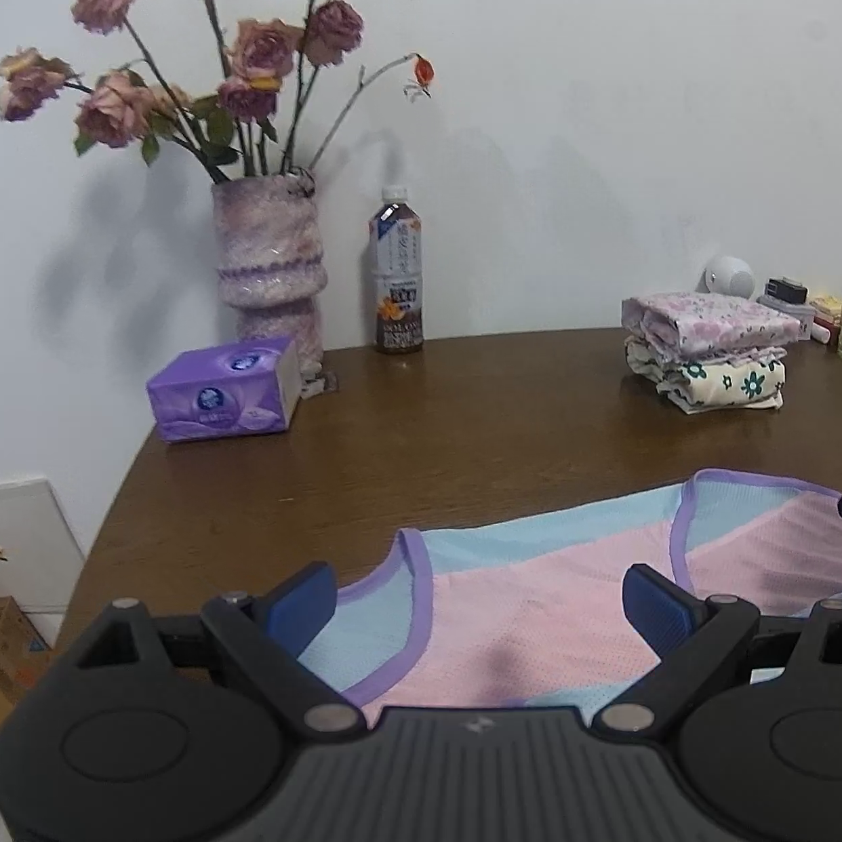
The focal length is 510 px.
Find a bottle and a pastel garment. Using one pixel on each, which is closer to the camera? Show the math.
Bottle: pixel (396, 225), depth ≈ 54.0 cm
Pastel garment: pixel (690, 326), depth ≈ 44.8 cm
Compare the depths: 44.8 < 54.0
Answer: pastel garment
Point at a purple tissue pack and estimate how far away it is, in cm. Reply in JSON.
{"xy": [242, 387], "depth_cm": 41.1}
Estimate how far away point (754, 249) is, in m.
0.743
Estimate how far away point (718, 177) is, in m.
0.663
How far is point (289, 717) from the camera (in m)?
0.058
